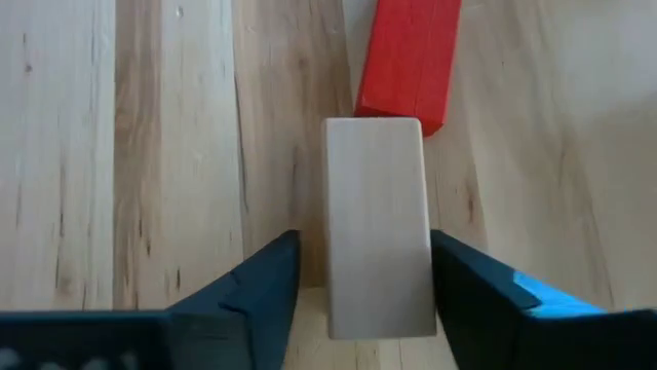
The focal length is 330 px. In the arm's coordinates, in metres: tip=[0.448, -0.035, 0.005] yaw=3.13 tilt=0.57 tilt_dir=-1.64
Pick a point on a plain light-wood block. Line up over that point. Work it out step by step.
Plain light-wood block: pixel (375, 226)
Spot straight below the gripper: (367, 242)
Gap right in the picture ≈ 0.000 m
Gap up in the picture ≈ 0.004 m
Picture right, in the arm's axes = (cos(yaw), sin(yaw)) = (cos(3.13), sin(3.13)) = (-1.000, 0.012)
Picture up, in the arm's axes = (-sin(yaw), cos(yaw)) = (-0.012, -1.000)
Move = gap right · picture right + gap up · picture up = 0.000 · (-1.000, 0.012) + 0.004 · (-0.012, -1.000) = (0.000, -0.004) m
Goal = tip + move = (0.448, -0.035) + (0.000, -0.004) = (0.448, -0.039) m
Length of the move = √(0.000² + (-0.004)²) = 0.004 m
Lined up to begin with (within 0.02 m)? 0.004 < 0.02, so yes
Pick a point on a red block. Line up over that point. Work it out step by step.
Red block: pixel (409, 62)
Spot straight below the gripper: (367, 242)
Gap right in the picture ≈ 0.015 m
Gap up in the picture ≈ 0.064 m
Picture right, in the arm's axes = (cos(yaw), sin(yaw)) = (cos(3.13), sin(3.13)) = (-1.000, 0.012)
Picture up, in the arm's axes = (-sin(yaw), cos(yaw)) = (-0.012, -1.000)
Move = gap right · picture right + gap up · picture up = 0.015 · (-1.000, 0.012) + 0.064 · (-0.012, -1.000) = (-0.016, -0.064) m
Goal = tip + move = (0.448, -0.035) + (-0.016, -0.064) = (0.432, -0.099) m
Length of the move = √((-0.016)² + (-0.064)²) = 0.066 m
Lined up to begin with (within 0.02 m)? 0.066 ≥ 0.02, so no
